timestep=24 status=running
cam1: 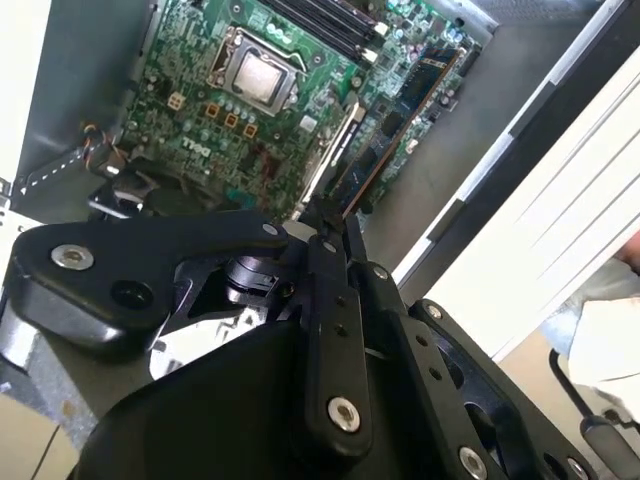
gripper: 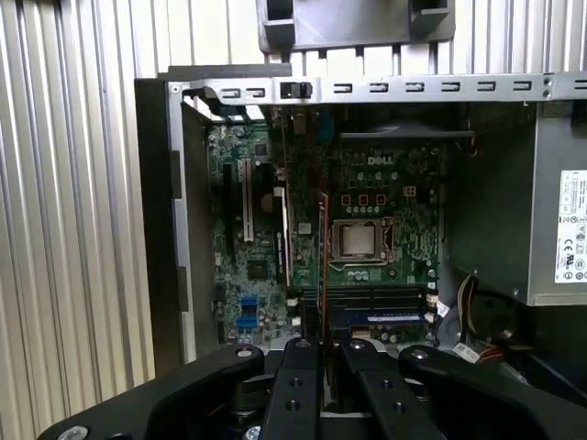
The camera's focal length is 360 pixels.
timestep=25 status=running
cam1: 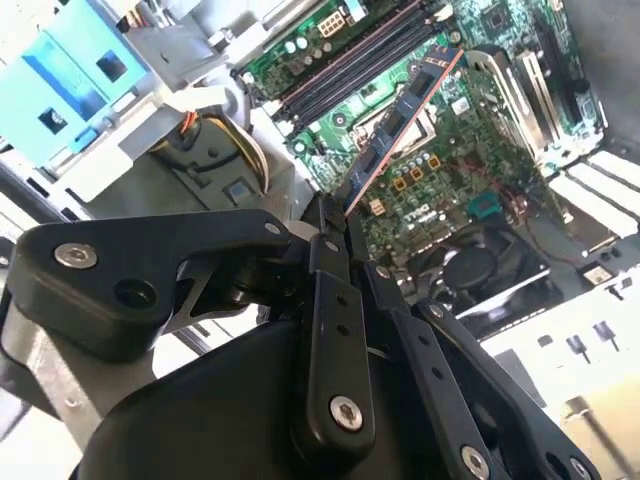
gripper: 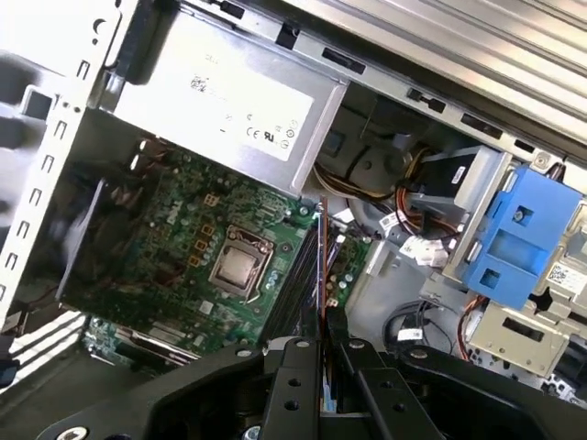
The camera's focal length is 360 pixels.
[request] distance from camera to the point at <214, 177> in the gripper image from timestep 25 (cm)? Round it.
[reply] Estimated at 37 centimeters.
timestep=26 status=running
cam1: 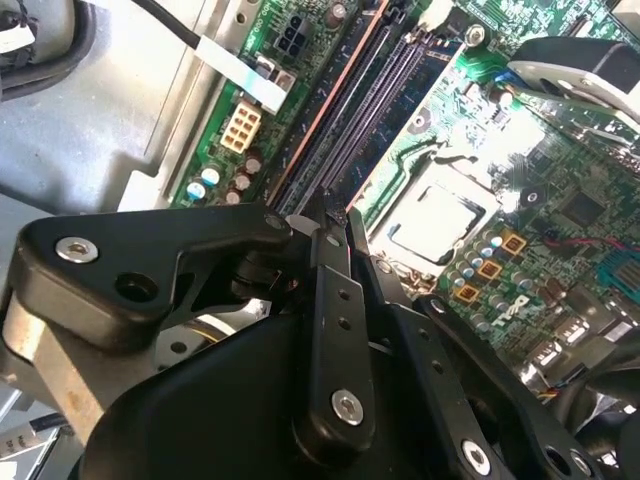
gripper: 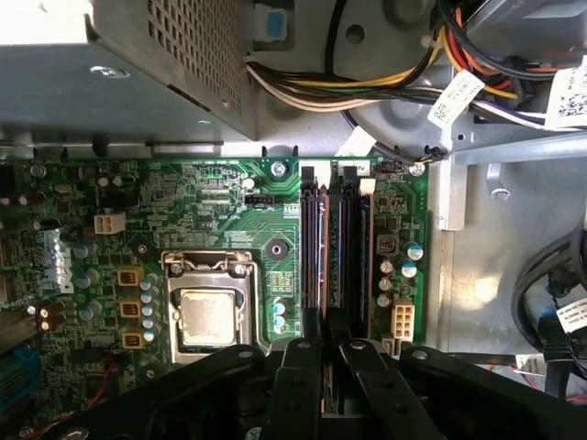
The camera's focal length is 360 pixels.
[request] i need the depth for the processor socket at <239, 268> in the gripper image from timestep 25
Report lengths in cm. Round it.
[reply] 38 centimeters from the camera.
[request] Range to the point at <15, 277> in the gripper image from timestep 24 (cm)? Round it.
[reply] Maybe 42 centimeters.
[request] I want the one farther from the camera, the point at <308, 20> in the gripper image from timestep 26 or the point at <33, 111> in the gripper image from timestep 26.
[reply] The point at <308, 20> in the gripper image from timestep 26 lies farther out.
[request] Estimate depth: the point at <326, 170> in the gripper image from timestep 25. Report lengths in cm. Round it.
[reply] About 36 centimeters from the camera.
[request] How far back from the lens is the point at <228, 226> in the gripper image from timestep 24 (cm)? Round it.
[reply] The camera is 39 centimeters from the point at <228, 226> in the gripper image from timestep 24.
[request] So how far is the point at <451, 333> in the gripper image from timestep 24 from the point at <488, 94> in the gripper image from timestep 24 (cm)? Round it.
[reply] About 29 centimeters apart.
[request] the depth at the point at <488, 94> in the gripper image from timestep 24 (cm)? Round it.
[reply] Close to 22 centimeters.
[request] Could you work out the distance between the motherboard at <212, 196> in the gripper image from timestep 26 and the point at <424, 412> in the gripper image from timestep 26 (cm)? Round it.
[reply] approx 15 centimeters
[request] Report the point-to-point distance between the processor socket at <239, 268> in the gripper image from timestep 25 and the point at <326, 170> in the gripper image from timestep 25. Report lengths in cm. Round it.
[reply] Around 13 centimeters.
